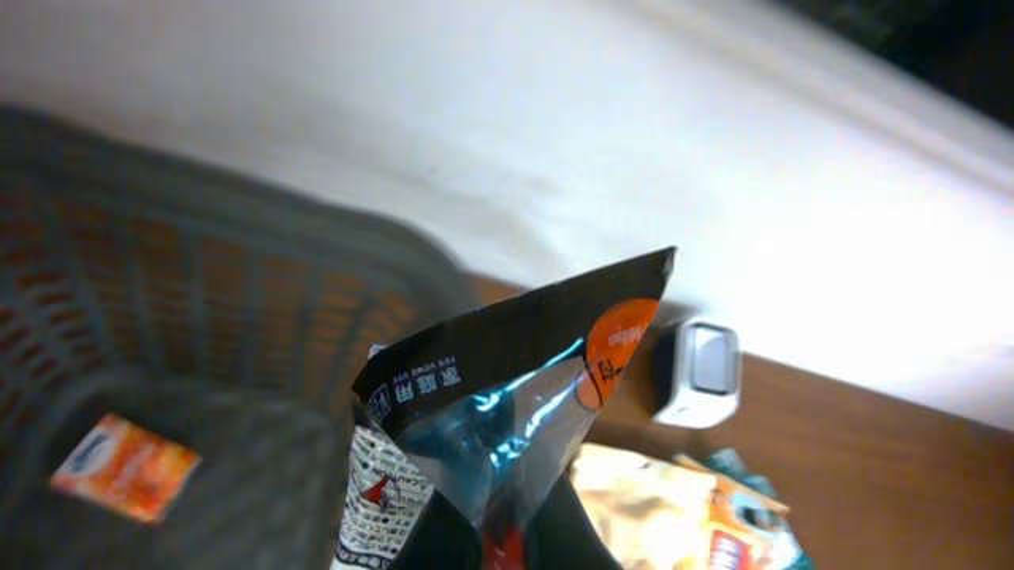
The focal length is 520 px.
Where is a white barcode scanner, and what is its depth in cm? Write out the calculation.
Position in the image: (694, 374)
Edge pixels: (697, 320), (697, 428)
Span in pixels = 428 - 320 = 108 px
Physical span ≈ 13.7 cm
Distance = focal length · physical span / span in pixels = 520 · 13.7 / 108 = 66.0 cm
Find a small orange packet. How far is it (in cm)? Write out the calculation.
Position in the image: (124, 469)
Edge pixels: (76, 447), (178, 494)
Span in pixels = √((178 - 76)² + (494 - 447)²) = 112 px
Physical span ≈ 7.7 cm
Distance = focal length · physical span / span in pixels = 520 · 7.7 / 112 = 35.8 cm
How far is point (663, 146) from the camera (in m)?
0.464
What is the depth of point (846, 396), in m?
0.819
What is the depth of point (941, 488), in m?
0.804
